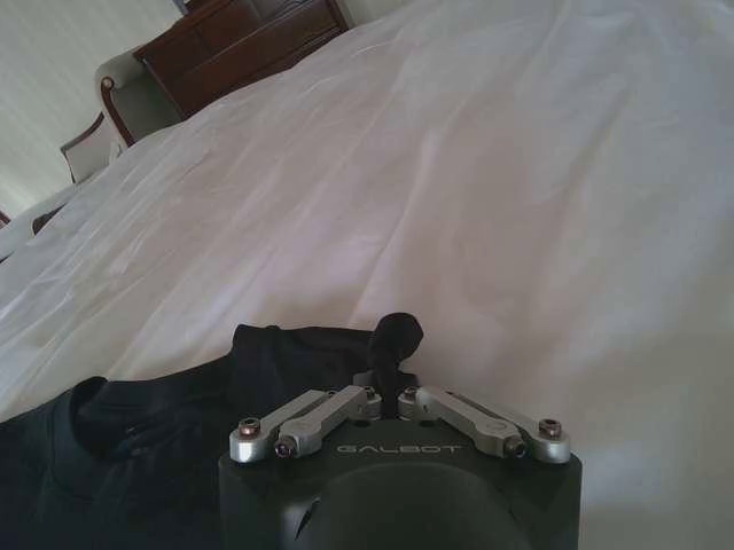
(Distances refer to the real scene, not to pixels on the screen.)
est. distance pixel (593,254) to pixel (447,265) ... 3 inches.
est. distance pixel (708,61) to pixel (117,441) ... 19 inches.
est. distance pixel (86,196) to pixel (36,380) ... 30 inches.
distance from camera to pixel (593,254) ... 9 inches.
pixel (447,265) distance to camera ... 11 inches.
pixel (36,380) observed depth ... 16 inches.
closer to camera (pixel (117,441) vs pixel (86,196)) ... Pixel (117,441).
